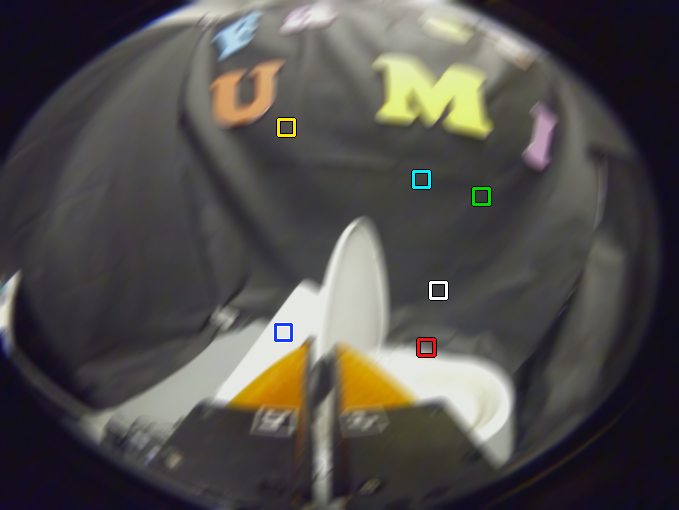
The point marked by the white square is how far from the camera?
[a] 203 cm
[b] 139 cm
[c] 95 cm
c
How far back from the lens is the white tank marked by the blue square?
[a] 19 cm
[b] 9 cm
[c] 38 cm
c
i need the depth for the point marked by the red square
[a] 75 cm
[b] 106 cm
b
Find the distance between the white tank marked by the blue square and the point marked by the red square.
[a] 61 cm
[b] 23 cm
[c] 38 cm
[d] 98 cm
d
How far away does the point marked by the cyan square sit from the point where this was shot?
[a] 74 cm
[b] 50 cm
a
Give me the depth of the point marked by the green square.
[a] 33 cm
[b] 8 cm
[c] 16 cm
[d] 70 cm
d
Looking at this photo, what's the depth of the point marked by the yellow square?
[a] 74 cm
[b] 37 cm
a
